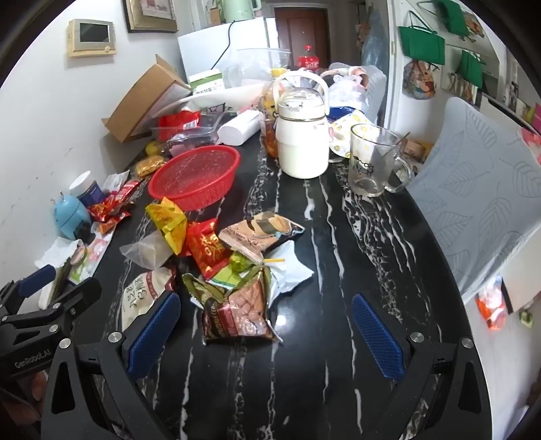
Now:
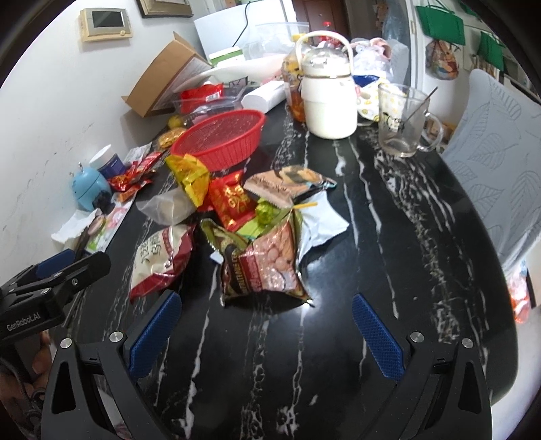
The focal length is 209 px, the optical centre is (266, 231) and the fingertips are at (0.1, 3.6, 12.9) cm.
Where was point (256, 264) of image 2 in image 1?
[232, 316]
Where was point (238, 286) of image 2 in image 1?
[218, 332]
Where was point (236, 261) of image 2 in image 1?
[215, 314]
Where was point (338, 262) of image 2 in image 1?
[304, 305]
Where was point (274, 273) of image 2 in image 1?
[247, 323]
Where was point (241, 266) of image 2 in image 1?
[219, 318]
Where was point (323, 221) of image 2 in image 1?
[289, 273]
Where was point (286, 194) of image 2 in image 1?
[257, 248]
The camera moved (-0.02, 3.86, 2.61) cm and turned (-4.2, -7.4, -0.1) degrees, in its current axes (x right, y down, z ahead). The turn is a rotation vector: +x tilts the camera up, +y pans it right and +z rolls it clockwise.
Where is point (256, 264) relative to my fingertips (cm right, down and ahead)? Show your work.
In image 1: (232, 316)
Lens distortion: too large to triangulate
Depth by eye: about 15.6 cm
Right of the camera = (x - centre x) * depth / focal length = (256 - 266) * 15.6 / 209 = -0.7 cm
Down from the camera = (y - centre y) * depth / focal length = (264 - 231) * 15.6 / 209 = 2.5 cm
Offset = (right, down, depth) - fingertips = (-0.7, 2.5, 15.6) - (0.1, 3.6, 12.9) = (-0.8, -1.1, 2.7) cm
Between the fingers? no
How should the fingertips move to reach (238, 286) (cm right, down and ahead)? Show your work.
In image 1: (218, 332)
Lens distortion: too large to triangulate
Depth by eye: about 16.6 cm
Right of the camera: about -2.3 cm
Down from the camera: about 4.5 cm
Offset = (right, down, depth) - fingertips = (-2.3, 4.5, 16.6) - (0.1, 3.6, 12.9) = (-2.4, 0.9, 3.7) cm
Between the fingers? no
